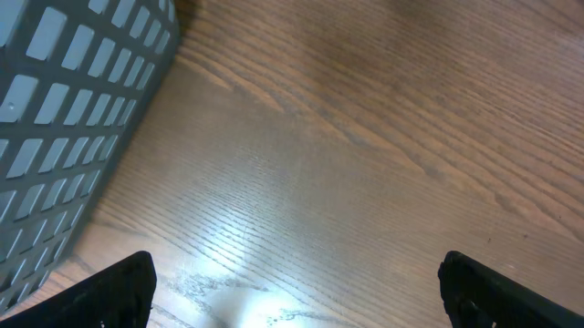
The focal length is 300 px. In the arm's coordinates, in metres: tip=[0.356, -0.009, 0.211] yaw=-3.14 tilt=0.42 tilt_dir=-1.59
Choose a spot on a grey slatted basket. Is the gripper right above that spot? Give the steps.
Grey slatted basket: pixel (88, 49)
Going straight down, the gripper lands at: (291, 189)
Offset right in the image ~ -0.123 m
Offset up in the image ~ 0.099 m
Image right, in the arm's axes = (cos(yaw), sin(yaw)) = (cos(-3.14), sin(-3.14)) = (-1.000, -0.002)
Image up, in the arm's axes = (-sin(yaw), cos(yaw)) = (0.002, -1.000)
Move = offset right * image right + offset up * image up = -0.123 * (-1.000, -0.002) + 0.099 * (0.002, -1.000) = (0.123, -0.099) m
New position = tip + move = (0.356, -0.009) + (0.123, -0.099) = (0.479, -0.108) m
Length of the move = sqrt(0.123**2 + (-0.099)**2) = 0.158 m
Lined up (within 0.02 m)? 0.158 >= 0.02, so no
